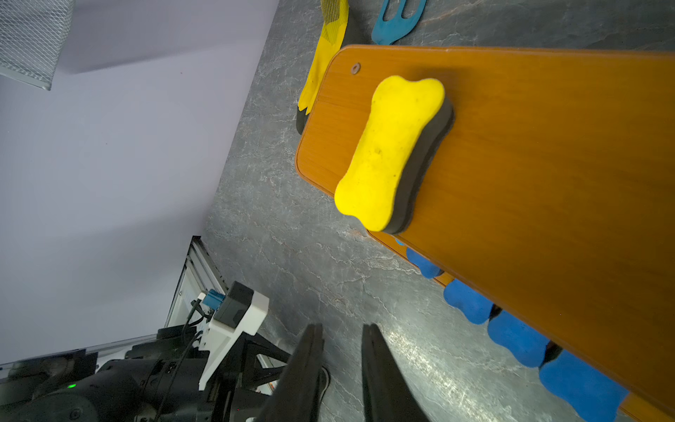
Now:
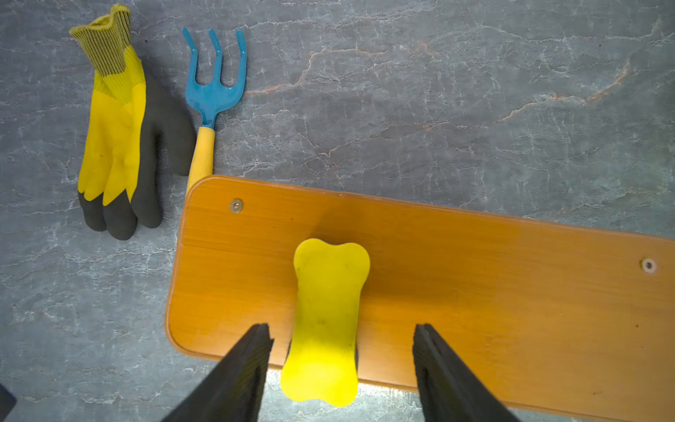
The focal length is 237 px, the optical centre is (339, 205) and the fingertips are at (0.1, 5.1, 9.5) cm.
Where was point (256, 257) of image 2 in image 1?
[356, 111]
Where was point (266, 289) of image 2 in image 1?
[355, 140]
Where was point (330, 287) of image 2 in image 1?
[395, 120]
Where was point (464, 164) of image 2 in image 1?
out of view
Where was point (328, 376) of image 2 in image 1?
[369, 200]
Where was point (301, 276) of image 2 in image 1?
[374, 108]
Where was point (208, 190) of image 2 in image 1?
[341, 58]
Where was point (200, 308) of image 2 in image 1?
[314, 147]
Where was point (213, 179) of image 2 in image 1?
[347, 48]
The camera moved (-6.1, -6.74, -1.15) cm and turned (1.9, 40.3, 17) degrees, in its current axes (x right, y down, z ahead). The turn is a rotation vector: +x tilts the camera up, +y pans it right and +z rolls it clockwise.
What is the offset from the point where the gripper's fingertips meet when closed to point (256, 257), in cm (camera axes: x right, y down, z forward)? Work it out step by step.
Same point in image 1: (356, 111)
Lens distortion: small, but non-square pixels can throw off triangulation
Depth ≈ 14.0 cm
Right of the camera ≈ -4.9 cm
Down from the camera ≈ 2.9 cm
From the fingertips = (right, down, depth) − fingertips = (-4.9, 2.9, 14.0) − (0.1, 5.1, 9.5) = (-5.0, -2.2, 4.5) cm
Between the fingers? no
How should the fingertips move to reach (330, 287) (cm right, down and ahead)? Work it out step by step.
Same point in image 1: (395, 120)
Lens distortion: small
Corrected for the turn = (395, 120) rotated by (-1.9, -40.3, -17) degrees = (189, 132)
Shift in y = 132 − 287 = -155 px
Pixels from centre = 132 − 205 = -73 px
Depth = (focal length × move down − pixels from centre × move ahead) ÷ shift = (237 × (-6.74) − (-73) × (-1.15)) ÷ (-155) = (-1597.38 − 83.95) ÷ (-155) = -1681.33 ÷ (-155) = 10.8 cm
Right of the camera ≈ -0.4 cm
Down from the camera ≈ 3.5 cm
From the fingertips = (right, down, depth) − fingertips = (-0.4, 3.5, 10.8) − (0.1, 5.1, 9.5) = (-0.5, -1.6, 1.3) cm
Between the fingers? no
